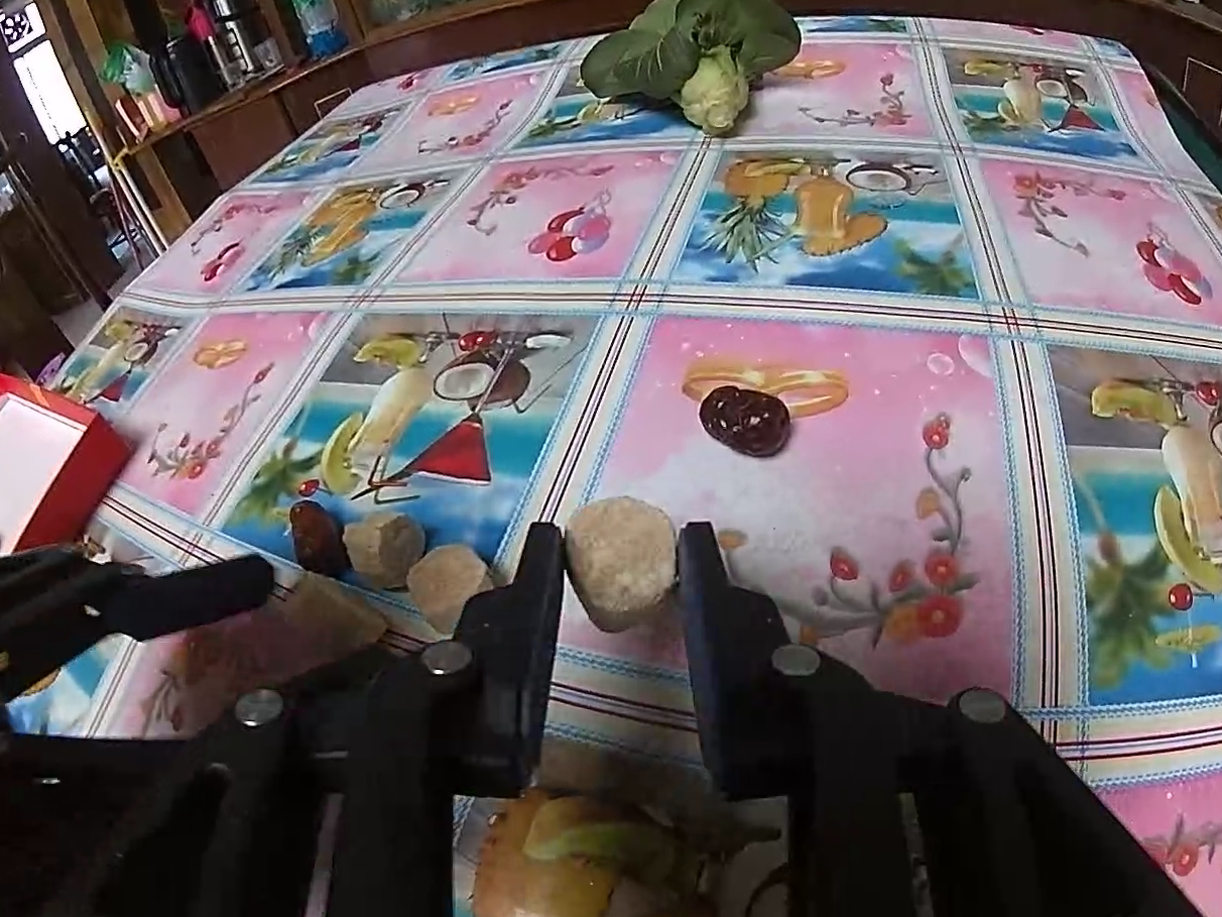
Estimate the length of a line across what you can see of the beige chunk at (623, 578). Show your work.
True span ~ 2.7 cm
Endpoints: (616, 499), (628, 627)
Span in the image = sqrt((628 - 616)**2 + (627 - 499)**2) = 129 px
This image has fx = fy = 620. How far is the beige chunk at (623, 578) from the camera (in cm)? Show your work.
Depth = focal length * true span / span in the image = 620 * 2.7 / 129 = 13.0 cm
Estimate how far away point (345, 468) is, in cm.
21.3
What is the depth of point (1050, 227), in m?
0.23
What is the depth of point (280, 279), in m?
0.34
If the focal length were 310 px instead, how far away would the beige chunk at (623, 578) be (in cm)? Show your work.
Depth = focal length * true span / span in the image = 310 * 2.7 / 129 = 6.5 cm
